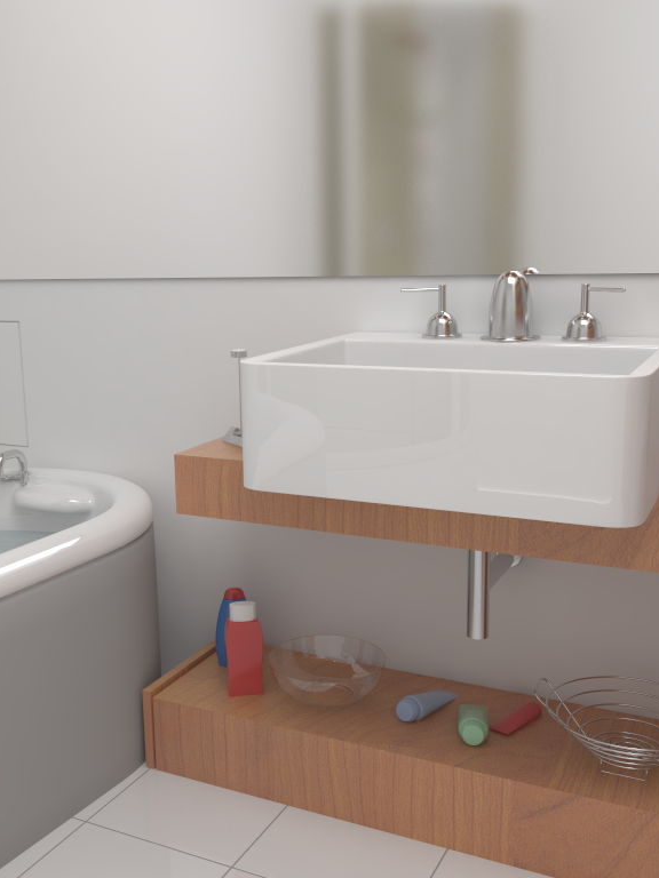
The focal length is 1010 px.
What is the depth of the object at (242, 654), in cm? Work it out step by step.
Edges: (241, 600), (247, 695)
True size ≈ 20.3 cm
Size in pixels = √((247 - 241)² + (695 - 600)²) = 95 px
Depth = focal length × true size / size in pixels = 1010 × 20.3 / 95 = 215.8 cm
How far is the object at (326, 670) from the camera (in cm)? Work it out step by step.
Edges: (269, 663), (384, 663)
True size ≈ 24.3 cm
Size in pixels = 384 - 269 = 115 px
Depth = focal length × true size / size in pixels = 1010 × 24.3 / 115 = 213.4 cm
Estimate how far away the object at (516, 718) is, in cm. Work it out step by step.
Edges: (496, 732), (540, 705)
True size ≈ 10.3 cm
Size in pixels = √((540 - 496)² + (732 - 705)²) = 52 px
Depth = focal length × true size / size in pixels = 1010 × 10.3 / 52 = 200.1 cm
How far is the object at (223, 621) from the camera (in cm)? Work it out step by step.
Edges: (238, 587), (218, 663)
True size ≈ 18.0 cm
Size in pixels = √((238 - 218)² + (663 - 587)²) = 79 px
Depth = focal length × true size / size in pixels = 1010 × 18.0 / 79 = 230.1 cm
